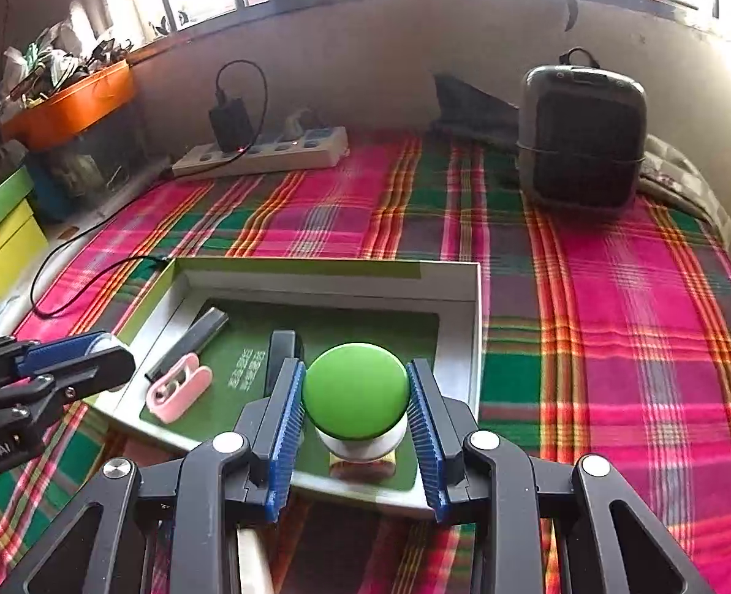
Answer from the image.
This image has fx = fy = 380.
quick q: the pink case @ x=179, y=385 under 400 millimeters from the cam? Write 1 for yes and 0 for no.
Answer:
1
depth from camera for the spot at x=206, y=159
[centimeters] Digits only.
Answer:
47.1
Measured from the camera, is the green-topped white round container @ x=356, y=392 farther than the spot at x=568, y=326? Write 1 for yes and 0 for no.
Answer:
0
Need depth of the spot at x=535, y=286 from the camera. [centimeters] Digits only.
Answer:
25.7
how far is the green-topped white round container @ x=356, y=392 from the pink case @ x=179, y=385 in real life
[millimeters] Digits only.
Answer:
164
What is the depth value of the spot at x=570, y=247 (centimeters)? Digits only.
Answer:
28.0
